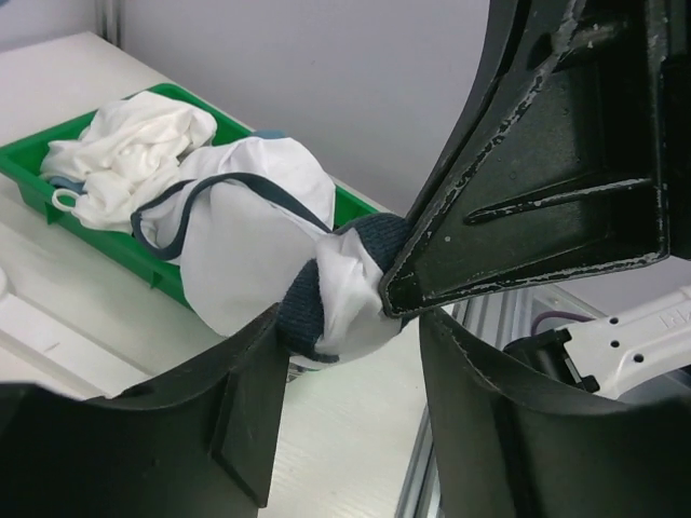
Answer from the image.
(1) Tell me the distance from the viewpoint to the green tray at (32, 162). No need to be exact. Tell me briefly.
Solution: It's roughly 42 cm from the lens.
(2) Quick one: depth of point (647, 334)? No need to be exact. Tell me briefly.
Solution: Estimated at 34 cm.
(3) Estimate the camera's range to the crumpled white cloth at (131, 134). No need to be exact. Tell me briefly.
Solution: Maybe 42 cm.
